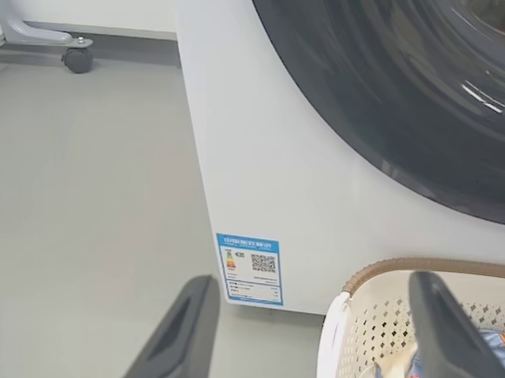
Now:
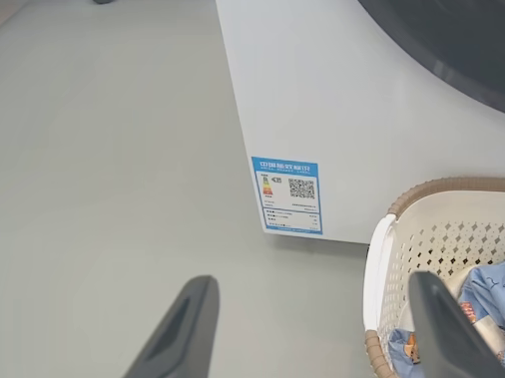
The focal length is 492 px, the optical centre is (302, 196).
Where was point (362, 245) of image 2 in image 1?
[320, 317]
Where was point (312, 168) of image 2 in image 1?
[274, 245]
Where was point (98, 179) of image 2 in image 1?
[64, 245]
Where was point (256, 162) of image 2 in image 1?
[221, 238]
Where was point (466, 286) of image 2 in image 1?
[416, 361]
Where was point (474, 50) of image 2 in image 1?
[415, 151]
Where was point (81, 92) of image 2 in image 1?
[52, 158]
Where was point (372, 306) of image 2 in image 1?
out of view
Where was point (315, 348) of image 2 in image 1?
out of view
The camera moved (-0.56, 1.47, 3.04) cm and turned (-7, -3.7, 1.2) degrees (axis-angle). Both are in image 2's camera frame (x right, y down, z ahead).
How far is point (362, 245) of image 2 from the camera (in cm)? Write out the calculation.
Same point in image 1: (320, 317)
Lens distortion: small
Without the rotation = (320, 317) rotated by (7, 3.7, -1.2) degrees = (353, 254)
Parallax in x = 353 - 362 = -9 px, too small to triangulate
Depth by eye ≈ 54.1 cm
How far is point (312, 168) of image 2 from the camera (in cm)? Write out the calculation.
Same point in image 1: (274, 245)
Lens distortion: small
Without the rotation = (274, 245) rotated by (7, 3.7, -1.2) degrees = (306, 185)
Parallax in y = 185 - 168 = 17 px
Pixels from centre = 185 - 196 = -11 px
Depth = (focal length × move down - pixels from centre × move ahead) / parallax = (492 × 1.47 - (-11) × 3.04) / 17 = (723.24 - (-33.44)) / 17 = 756.68 / 17 = 44.5 cm
